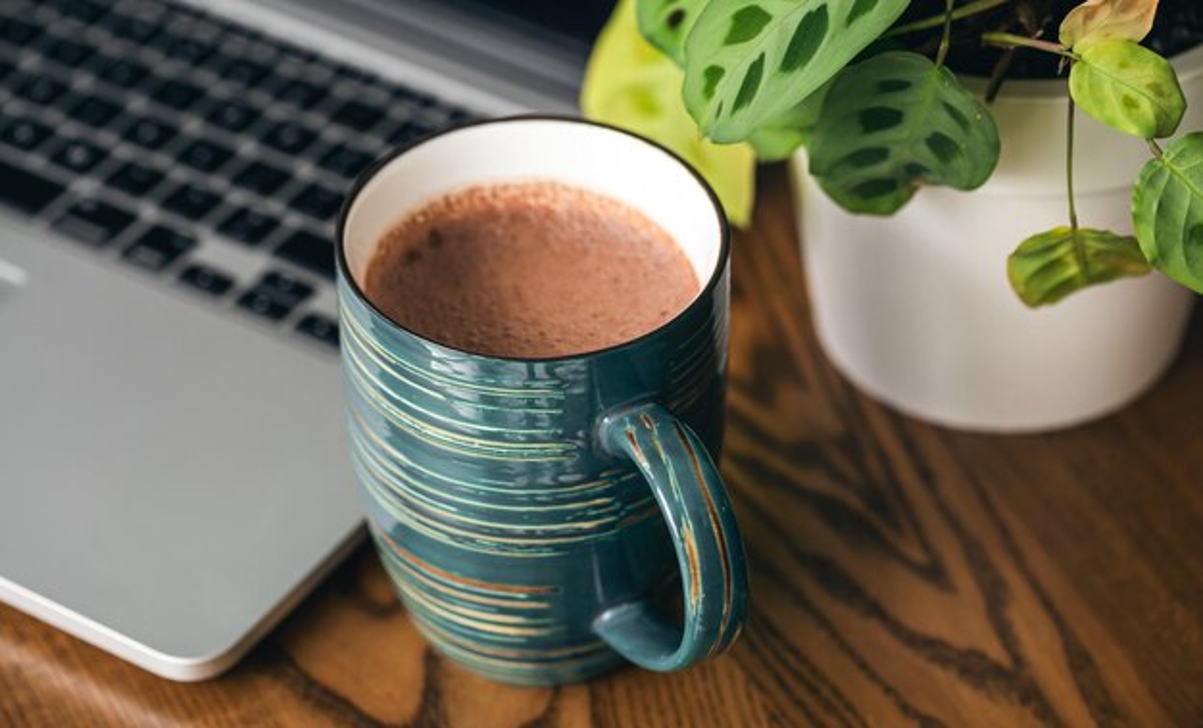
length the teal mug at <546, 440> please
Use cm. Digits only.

12.6

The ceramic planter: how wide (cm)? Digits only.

11.3

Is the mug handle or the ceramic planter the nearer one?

mug handle

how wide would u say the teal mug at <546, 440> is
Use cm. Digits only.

8.3

